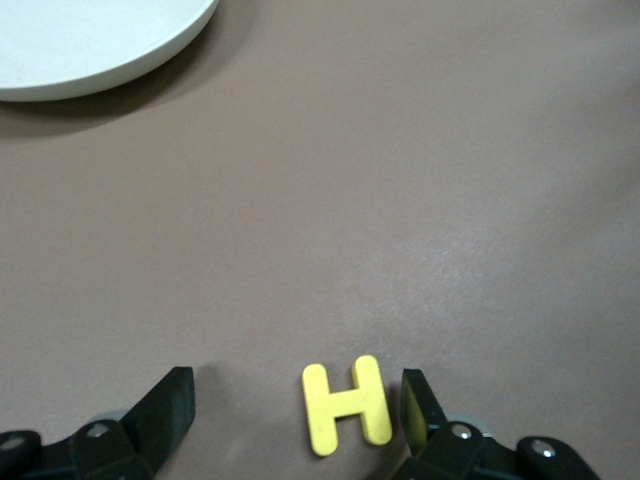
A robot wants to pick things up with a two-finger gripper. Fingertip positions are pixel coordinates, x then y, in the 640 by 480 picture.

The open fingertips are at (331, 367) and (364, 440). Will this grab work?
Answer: No

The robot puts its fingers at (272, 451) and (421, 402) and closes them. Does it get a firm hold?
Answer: Yes

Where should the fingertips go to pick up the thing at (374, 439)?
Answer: [[276, 417], [409, 390]]

